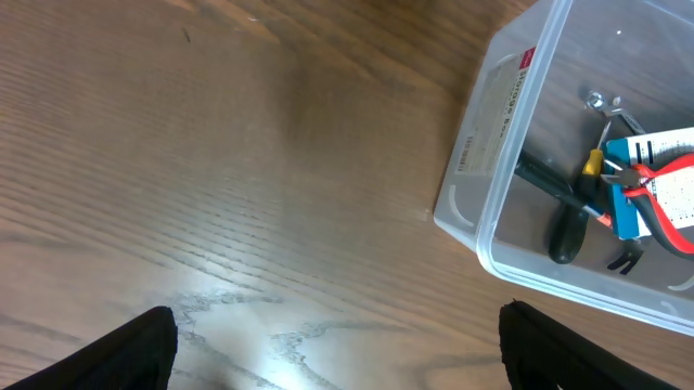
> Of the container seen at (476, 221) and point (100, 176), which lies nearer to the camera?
The container seen at (476, 221).
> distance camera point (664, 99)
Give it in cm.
31.1 cm.
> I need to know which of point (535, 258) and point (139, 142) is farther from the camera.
Point (535, 258).
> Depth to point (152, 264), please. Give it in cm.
25.5 cm.
